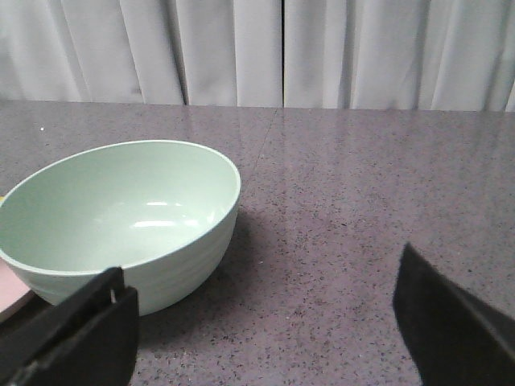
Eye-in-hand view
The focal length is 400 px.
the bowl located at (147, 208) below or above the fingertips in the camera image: Above.
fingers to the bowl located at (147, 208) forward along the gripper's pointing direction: 0.291 metres.
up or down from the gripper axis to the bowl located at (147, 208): Down.
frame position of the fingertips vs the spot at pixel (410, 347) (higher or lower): Higher.
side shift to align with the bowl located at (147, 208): Left by 0.120 metres.
